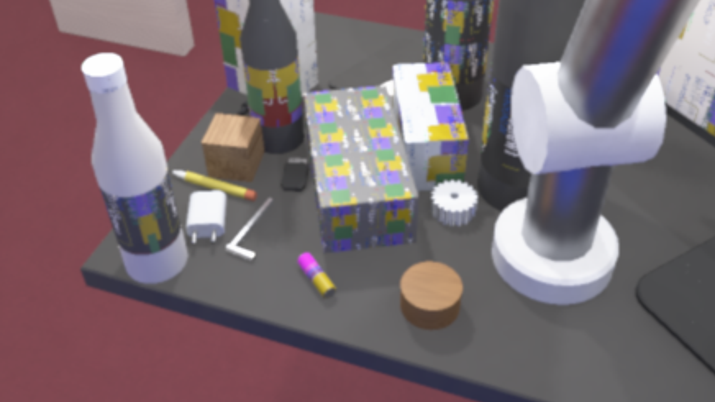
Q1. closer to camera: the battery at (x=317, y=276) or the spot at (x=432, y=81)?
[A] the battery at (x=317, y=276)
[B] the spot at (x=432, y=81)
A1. [A]

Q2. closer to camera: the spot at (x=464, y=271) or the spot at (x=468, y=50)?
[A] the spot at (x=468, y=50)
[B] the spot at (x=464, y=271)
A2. [B]

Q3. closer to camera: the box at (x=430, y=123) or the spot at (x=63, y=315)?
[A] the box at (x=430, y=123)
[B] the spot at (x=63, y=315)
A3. [A]

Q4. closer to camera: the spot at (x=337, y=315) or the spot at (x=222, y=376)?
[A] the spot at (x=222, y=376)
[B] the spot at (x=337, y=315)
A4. [B]

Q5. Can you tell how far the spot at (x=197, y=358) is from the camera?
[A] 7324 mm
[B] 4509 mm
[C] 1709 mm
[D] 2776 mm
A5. [C]

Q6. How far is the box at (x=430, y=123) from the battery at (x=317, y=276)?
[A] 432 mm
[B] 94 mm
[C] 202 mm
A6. [C]

